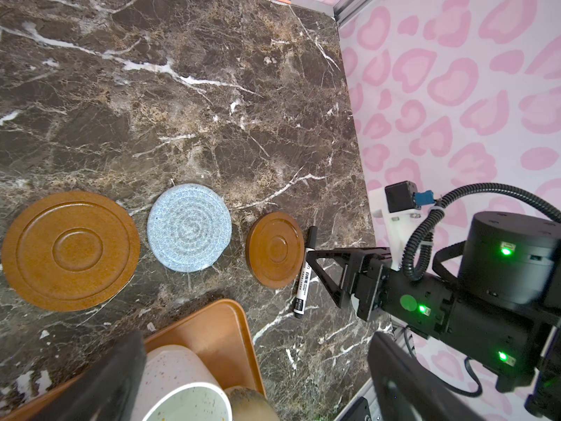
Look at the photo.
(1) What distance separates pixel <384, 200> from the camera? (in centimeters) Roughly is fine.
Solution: 29 cm
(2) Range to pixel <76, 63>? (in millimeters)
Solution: 225 mm
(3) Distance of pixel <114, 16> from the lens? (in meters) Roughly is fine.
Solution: 0.25 m
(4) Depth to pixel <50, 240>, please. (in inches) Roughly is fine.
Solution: 8 in
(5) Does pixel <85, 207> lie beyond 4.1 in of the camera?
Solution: yep
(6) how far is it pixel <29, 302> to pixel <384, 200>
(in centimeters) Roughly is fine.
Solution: 37 cm
